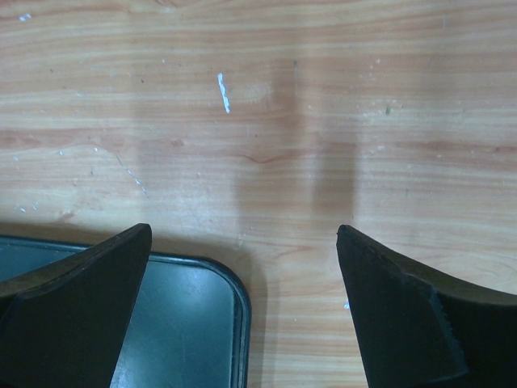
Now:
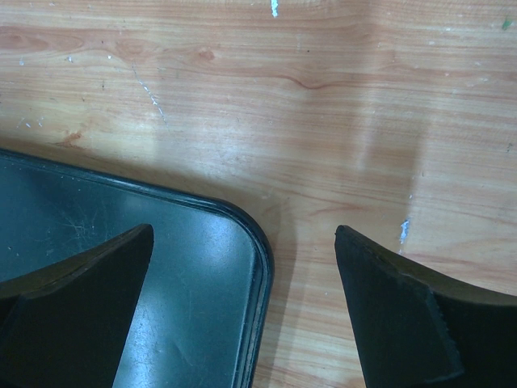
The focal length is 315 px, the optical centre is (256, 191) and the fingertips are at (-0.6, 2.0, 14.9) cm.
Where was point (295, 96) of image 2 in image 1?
[250, 169]
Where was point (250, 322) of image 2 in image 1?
[237, 354]
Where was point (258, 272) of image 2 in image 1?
[239, 311]
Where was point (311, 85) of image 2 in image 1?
[261, 160]
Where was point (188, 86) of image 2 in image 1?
[165, 168]
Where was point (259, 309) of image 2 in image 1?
[243, 342]
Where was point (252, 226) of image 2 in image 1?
[228, 273]
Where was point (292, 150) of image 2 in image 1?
[253, 210]
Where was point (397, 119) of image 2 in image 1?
[328, 179]
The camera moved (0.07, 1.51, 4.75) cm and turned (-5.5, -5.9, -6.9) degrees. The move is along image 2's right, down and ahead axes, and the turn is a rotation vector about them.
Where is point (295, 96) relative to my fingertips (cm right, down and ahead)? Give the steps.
Match in image 1: (250, 169)
Lens distortion: small
Corrected for the turn = (250, 169) rotated by (5.5, 5.9, 6.9) degrees = (287, 140)
Disparity in y = 140 - 96 = 44 px
Pixels from centre = 140 - 191 = -51 px
Depth = (focal length * move down - pixels from centre * move ahead) / disparity = (315 * 1.51 - (-51) * 4.75) / 44 = (475.65 - (-242.25)) / 44 = 717.9 / 44 = 16.3 cm
Right of the camera = (x - centre x) * depth / focal length = (295 - 256) * 16.3 / 315 = 2.0 cm
Down from the camera = (y - centre y) * depth / focal length = (96 - 191) * 16.3 / 315 = -4.9 cm
Offset = (right, down, depth) - fingertips = (2.0, -4.9, 16.3) - (-0.6, 2.0, 14.9) = (2.6, -6.9, 1.4) cm
Would closing now pinch that exact spot? no
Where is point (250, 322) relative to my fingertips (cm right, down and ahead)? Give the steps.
Match in image 1: (237, 354)
Lens distortion: small
Corrected for the turn = (237, 354) rotated by (5.5, 5.9, 6.9) degrees = (253, 316)
Disparity in y = 316 - 322 = -6 px, too small to triangulate
Depth by eye ≈ 19.5 cm
Right of the camera = (x - centre x) * depth / focal length = (250 - 256) * 19.5 / 315 = -0.4 cm
Down from the camera = (y - centre y) * depth / focal length = (322 - 191) * 19.5 / 315 = 8.1 cm
Offset = (right, down, depth) - fingertips = (-0.4, 8.1, 19.5) - (-0.6, 2.0, 14.9) = (0.2, 6.1, 4.6) cm
Would closing now pinch that exact spot? no
